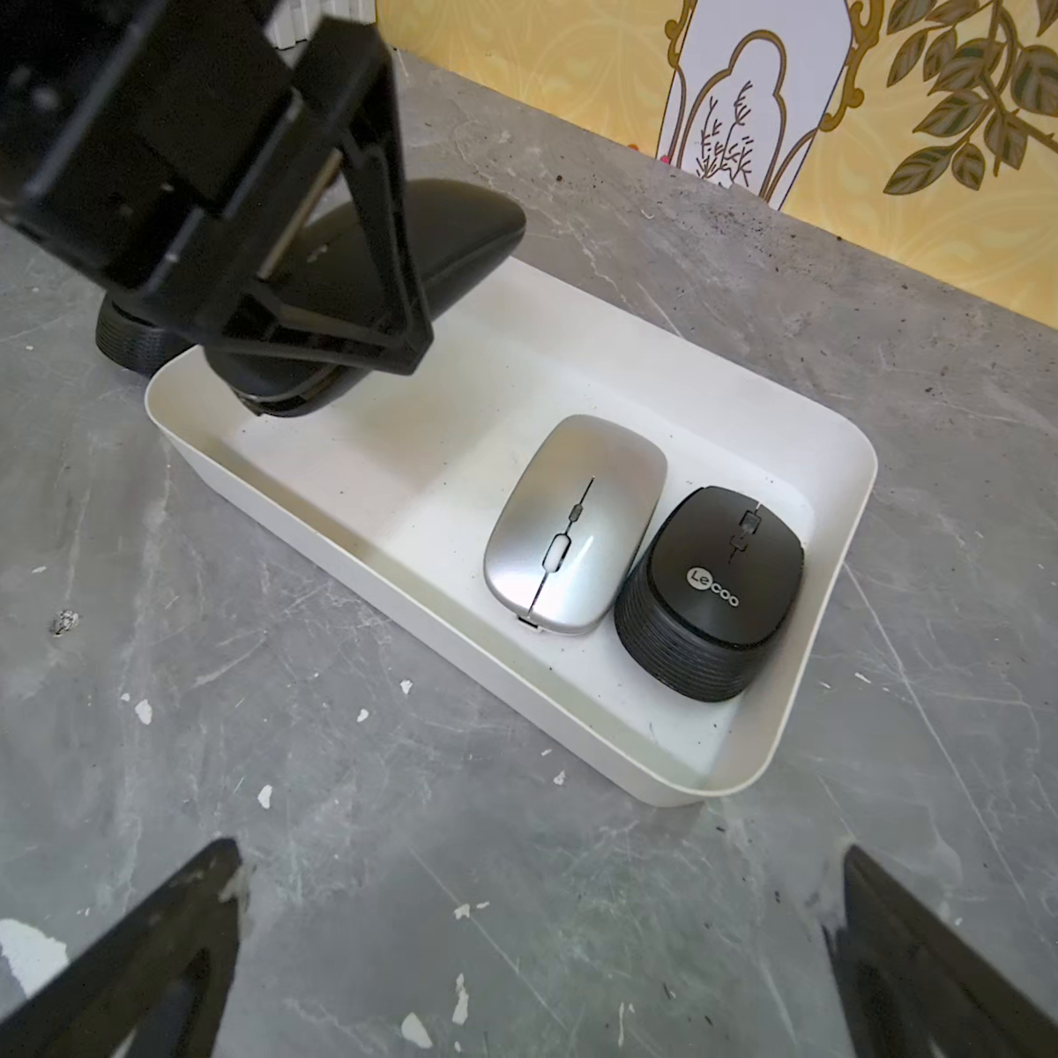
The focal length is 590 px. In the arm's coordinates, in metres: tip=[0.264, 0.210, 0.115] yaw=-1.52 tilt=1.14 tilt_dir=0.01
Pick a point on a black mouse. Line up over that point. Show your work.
Black mouse: at (707, 597)
Where the gripper would land: (481, 950)
Error right in the picture ≈ 0.078 m
Error up in the picture ≈ 0.100 m
Picture right, in the arm's axes = (cos(yaw), sin(yaw)) = (cos(-1.52), sin(-1.52)) = (0.051, -0.999)
Picture up, in the arm's axes = (-sin(yaw), cos(yaw)) = (0.999, 0.051)
Move = error right * picture right + error up * picture up = 0.078 * (0.051, -0.999) + 0.100 * (0.999, 0.051) = (0.104, -0.073) m
Goal = tip + move = (0.264, 0.210) + (0.104, -0.073) = (0.368, 0.137) m
Length of the move = sqrt(0.104^2 + (-0.073)^2) = 0.127 m
Lined up already (within 0.02 m)? 0.127 >= 0.02, so no
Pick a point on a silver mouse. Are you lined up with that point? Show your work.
Silver mouse: at (566, 538)
Where the gripper would land: (481, 950)
Error right in the picture ≈ 0.029 m
Error up in the picture ≈ 0.130 m
Picture right, in the arm's axes = (cos(yaw), sin(yaw)) = (cos(-1.52), sin(-1.52)) = (0.051, -0.999)
Picture up, in the arm's axes = (-sin(yaw), cos(yaw)) = (0.999, 0.051)
Move = error right * picture right + error up * picture up = 0.029 * (0.051, -0.999) + 0.130 * (0.999, 0.051) = (0.131, -0.022) m
Goal = tip + move = (0.264, 0.210) + (0.131, -0.022) = (0.395, 0.188) m
Length of the move = sqrt(0.131^2 + (-0.022)^2) = 0.133 m
Lined up (within 0.02 m)? 0.133 >= 0.02, so no
